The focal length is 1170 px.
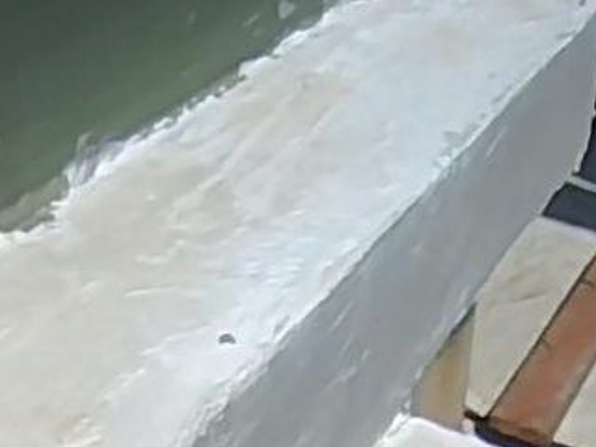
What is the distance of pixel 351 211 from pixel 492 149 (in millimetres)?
83

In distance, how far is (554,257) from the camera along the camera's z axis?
4.200ft

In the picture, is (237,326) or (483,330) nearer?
(237,326)

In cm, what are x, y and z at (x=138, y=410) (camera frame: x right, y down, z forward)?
(-3.5, 4.1, 26.7)

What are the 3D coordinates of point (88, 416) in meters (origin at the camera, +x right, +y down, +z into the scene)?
(-0.045, 0.042, 0.266)

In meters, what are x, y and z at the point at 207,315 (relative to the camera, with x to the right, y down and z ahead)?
(-0.022, 0.023, 0.296)

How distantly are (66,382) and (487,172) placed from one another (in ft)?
0.58

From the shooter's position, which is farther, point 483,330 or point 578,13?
point 483,330

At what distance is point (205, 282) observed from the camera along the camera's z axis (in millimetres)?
309

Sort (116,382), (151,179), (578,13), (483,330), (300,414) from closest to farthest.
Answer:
(116,382) < (300,414) < (151,179) < (578,13) < (483,330)

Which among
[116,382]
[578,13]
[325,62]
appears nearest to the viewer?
[116,382]

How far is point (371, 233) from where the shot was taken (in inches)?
12.87

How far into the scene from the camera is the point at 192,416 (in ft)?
0.87

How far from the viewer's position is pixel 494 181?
410mm

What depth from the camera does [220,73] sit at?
0.40 m

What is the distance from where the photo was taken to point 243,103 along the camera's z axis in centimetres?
39.3

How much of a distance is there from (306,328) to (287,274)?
0.73 inches

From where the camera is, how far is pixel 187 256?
0.32 m

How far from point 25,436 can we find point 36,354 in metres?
0.03

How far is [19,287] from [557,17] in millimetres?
254

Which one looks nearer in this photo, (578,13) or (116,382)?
(116,382)

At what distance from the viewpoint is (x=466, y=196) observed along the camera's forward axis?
385 millimetres

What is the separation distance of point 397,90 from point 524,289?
831 millimetres
